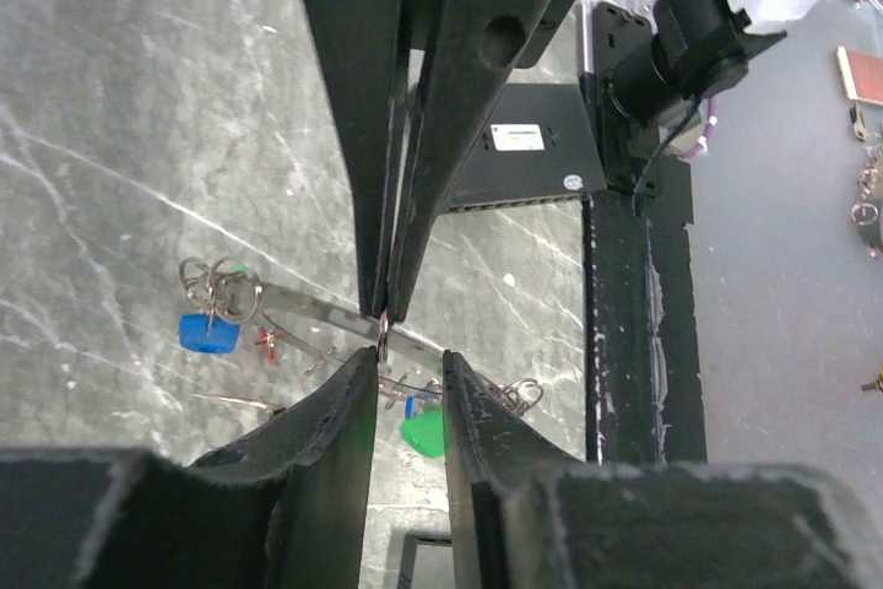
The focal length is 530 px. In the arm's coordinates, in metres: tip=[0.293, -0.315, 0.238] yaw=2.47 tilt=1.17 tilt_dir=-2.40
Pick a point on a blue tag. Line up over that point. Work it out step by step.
Blue tag: at (215, 342)
Spot straight below the gripper: (305, 403)
Error right in the image ≈ -0.059 m
Error up in the image ≈ 0.035 m
Image right, in the arm's axes = (cos(yaw), sin(yaw)) = (cos(2.47), sin(2.47)) = (-0.783, 0.622)
Image up, in the arm's axes = (-sin(yaw), cos(yaw)) = (-0.622, -0.783)
Move = error right · image right + error up · image up = -0.059 · (-0.783, 0.622) + 0.035 · (-0.622, -0.783) = (0.024, -0.064) m
Target = tip + move = (0.293, -0.315) + (0.024, -0.064) = (0.317, -0.379) m
Length of the move = √(0.024² + (-0.064)²) = 0.068 m
Lined up before moving (within 0.02 m)? 0.068 ≥ 0.02, so no
